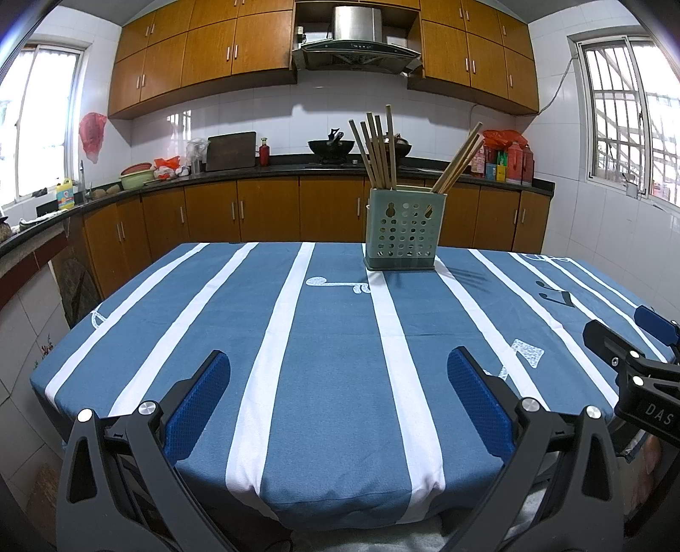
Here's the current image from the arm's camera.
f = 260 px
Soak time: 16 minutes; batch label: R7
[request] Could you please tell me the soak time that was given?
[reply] The soak time is 16 minutes.
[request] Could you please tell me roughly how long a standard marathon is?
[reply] A standard marathon is about 42.2 kilometres long.
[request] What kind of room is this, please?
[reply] A kitchen
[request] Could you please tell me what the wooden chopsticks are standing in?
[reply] A grey-green perforated holder
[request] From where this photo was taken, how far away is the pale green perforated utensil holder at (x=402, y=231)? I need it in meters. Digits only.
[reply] 0.44
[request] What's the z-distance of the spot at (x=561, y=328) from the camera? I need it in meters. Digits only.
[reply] 0.28
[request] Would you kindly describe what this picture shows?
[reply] A robot or hand-held gripper with blue pads is in front of a table with a blue and white striped cloth and a holder of chopsticks, with wooden cabinets, a counter and a range hood behind.
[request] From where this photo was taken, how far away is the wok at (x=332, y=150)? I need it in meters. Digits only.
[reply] 1.57
